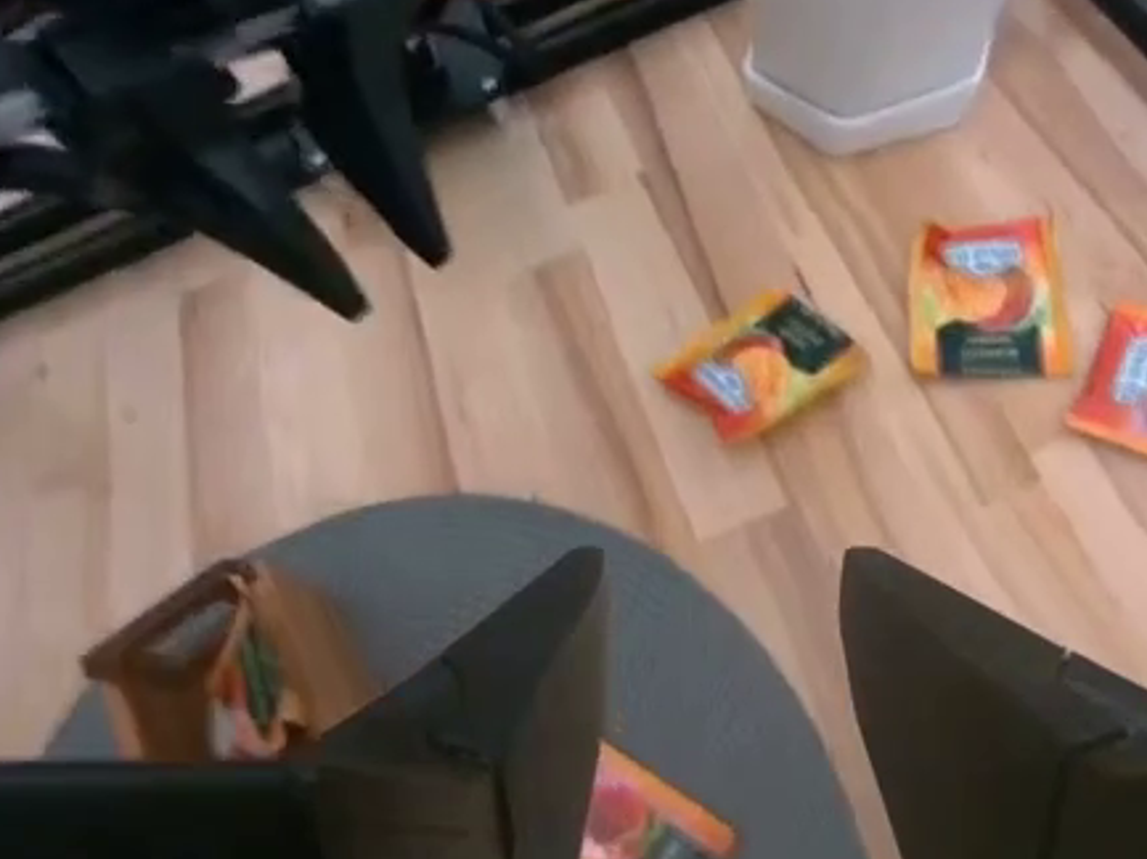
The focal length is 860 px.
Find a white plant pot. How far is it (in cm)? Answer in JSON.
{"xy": [875, 22], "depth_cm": 36.2}
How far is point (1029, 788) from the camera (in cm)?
6.6
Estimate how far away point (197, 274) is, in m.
0.504
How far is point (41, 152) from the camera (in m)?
0.221
